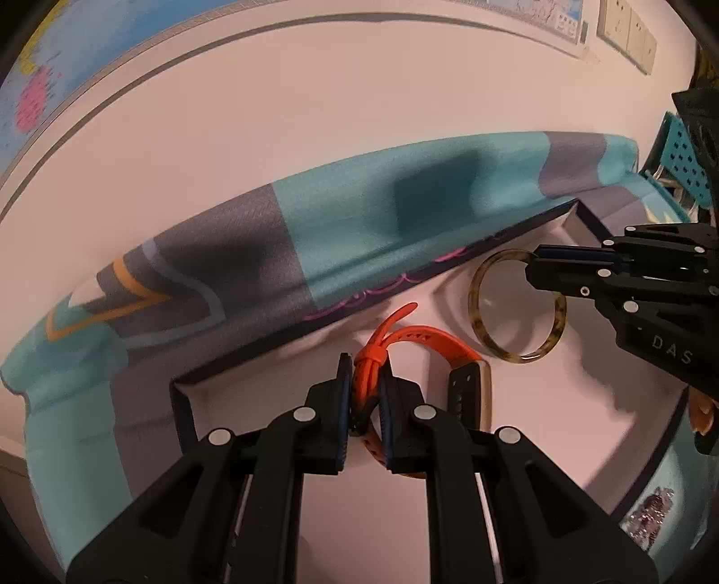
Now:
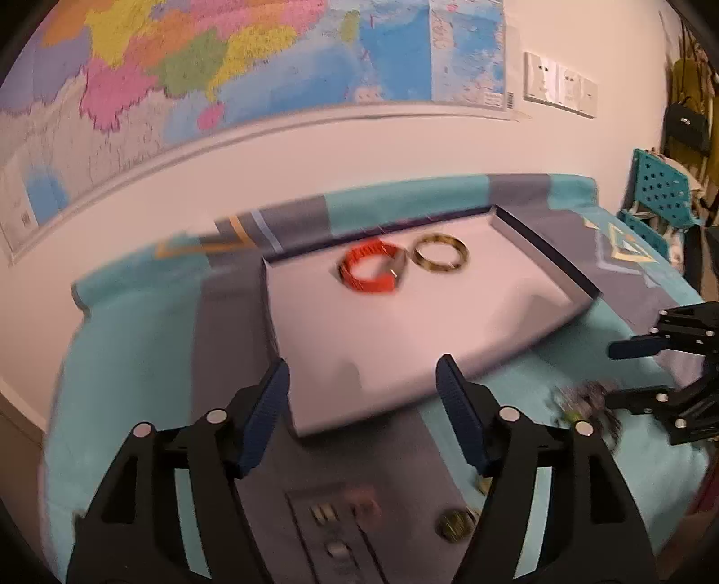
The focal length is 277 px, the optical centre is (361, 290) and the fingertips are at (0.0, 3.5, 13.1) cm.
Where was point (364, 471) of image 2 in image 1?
out of view
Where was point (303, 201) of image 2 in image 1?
[230, 204]
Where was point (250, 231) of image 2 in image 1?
[148, 280]
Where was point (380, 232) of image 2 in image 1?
[402, 284]
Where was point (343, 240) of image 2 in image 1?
[331, 313]
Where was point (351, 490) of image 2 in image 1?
out of view
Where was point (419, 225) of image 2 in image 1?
[472, 257]
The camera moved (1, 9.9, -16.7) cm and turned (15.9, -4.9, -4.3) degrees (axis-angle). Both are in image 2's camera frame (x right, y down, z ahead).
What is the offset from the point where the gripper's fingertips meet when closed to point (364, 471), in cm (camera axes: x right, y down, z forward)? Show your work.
In image 1: out of view, so can't triangulate
Depth ≈ 14.7 cm
Right of the camera ≈ 0.2 cm
Down from the camera ≈ 11.4 cm
From the fingertips = (right, down, depth) - fingertips = (0.2, 11.4, 14.7) - (0.0, 3.5, 13.1) = (0.2, 7.9, 1.6) cm
Would the fingertips close on that exact spot? no
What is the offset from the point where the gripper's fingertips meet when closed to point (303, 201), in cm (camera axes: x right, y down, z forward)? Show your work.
In image 1: (230, 204)
Lens distortion: significant, but it mostly cancels in the depth
Corrected for the turn = (230, 204) rotated by (-15.9, 4.9, 4.3) degrees = (267, 277)
Shift in y = 277 - 201 = 76 px
Pixels from centre = 277 - 290 = -13 px
Depth = (focal length · move down - pixels from centre · move ahead) / shift = (277 · 9.9 - (-13) · (-16.7)) / 76 = (2742.3 - 217.1) / 76 = 2525.2 / 76 = 33.2 cm
Right of the camera ≈ -7.4 cm
Down from the camera ≈ -11.1 cm
From the fingertips = (right, down, depth) - fingertips = (-7.4, -11.1, 33.2) - (0.0, 3.5, 13.1) = (-7.4, -14.6, 20.1) cm
Would the fingertips close on that exact spot? no
